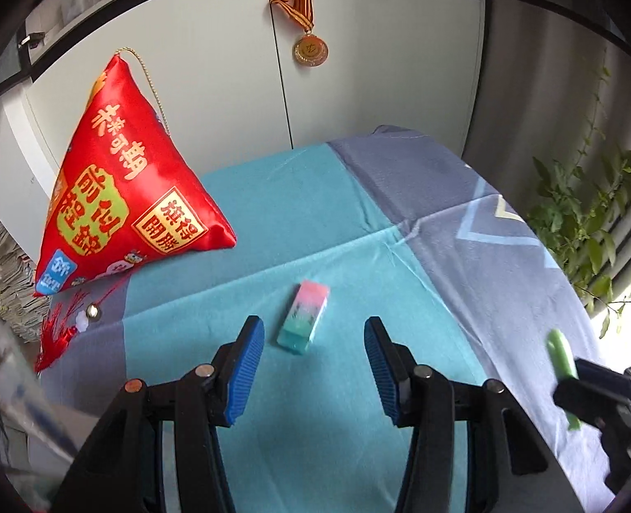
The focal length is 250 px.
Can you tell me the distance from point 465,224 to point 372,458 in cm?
20.4

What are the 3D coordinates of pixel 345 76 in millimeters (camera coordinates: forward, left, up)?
(411, -60, 361)

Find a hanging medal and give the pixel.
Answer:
(310, 49)

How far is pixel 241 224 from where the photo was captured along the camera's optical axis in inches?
8.86

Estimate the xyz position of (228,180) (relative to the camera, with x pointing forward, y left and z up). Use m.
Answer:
(0.274, 0.101, 0.088)

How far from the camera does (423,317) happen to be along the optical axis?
158 millimetres

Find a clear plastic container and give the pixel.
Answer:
[15, 384]

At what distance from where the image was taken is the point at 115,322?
16.8 centimetres

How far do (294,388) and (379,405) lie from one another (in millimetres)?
52

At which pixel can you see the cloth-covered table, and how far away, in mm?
(300,205), 234 mm

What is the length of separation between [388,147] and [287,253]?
0.659ft

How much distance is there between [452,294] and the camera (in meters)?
0.17

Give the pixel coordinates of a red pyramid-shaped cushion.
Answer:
(123, 196)

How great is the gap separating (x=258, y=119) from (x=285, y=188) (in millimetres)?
282

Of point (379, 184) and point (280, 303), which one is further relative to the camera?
point (379, 184)

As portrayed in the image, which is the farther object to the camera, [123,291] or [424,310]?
[123,291]

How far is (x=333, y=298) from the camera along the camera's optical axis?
0.17 metres

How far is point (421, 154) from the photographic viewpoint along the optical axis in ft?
0.91

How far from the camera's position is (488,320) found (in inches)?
5.85

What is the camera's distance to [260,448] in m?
0.12

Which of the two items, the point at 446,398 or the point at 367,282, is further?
the point at 367,282
